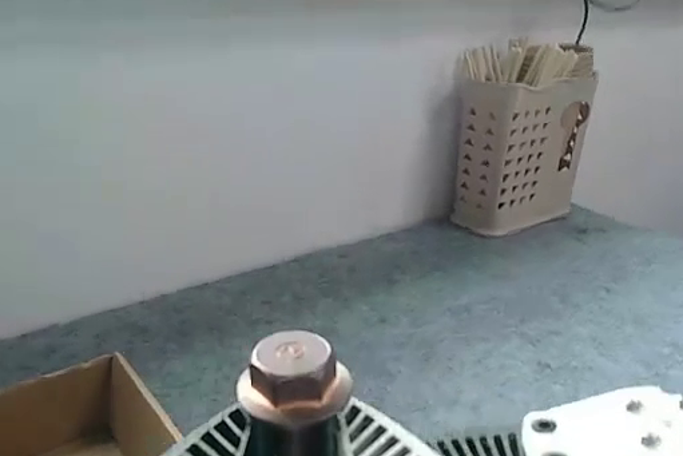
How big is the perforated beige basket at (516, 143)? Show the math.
Real span ~ 15.4 cm
Edges: (517, 230), (529, 86)
Span in the image = sqrt((529 - 517)**2 + (230 - 86)**2) = 144 px
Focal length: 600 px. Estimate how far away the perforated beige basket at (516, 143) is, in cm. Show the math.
Depth = focal length * real span / span in the image = 600 * 15.4 / 144 = 64.2 cm
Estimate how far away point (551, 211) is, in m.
0.685
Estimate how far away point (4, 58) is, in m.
0.391
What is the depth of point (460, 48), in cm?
60.3
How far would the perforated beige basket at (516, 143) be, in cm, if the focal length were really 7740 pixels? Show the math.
Depth = focal length * real span / span in the image = 7740 * 15.4 / 144 = 827.8 cm
